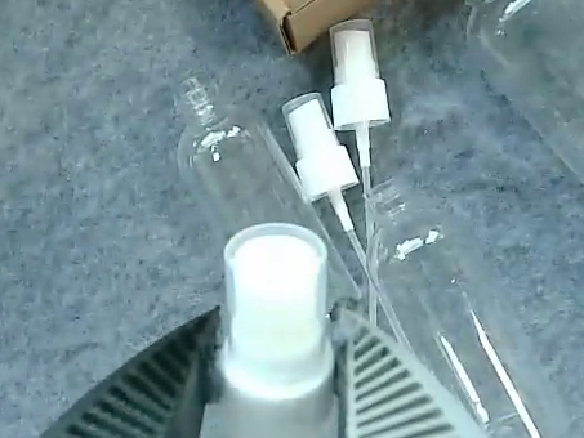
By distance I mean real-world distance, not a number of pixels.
distance from the point at column 476, row 14 to the point at column 30, row 418 is roughly 26.8 cm
The distance from the camera to the point at column 30, row 418 is 26.7 cm.
distance from the point at column 271, row 410 to the point at column 89, row 201 is roughly 18.0 cm
The camera sees the point at column 271, row 410 at a depth of 11.6 cm.
Seen from the camera, of the point at column 476, row 14 and the point at column 370, row 360 the further one is the point at column 476, row 14.
The depth of the point at column 89, row 201 is 26.5 cm.
The distance from the camera to the point at column 58, row 132 is 26.6 cm.
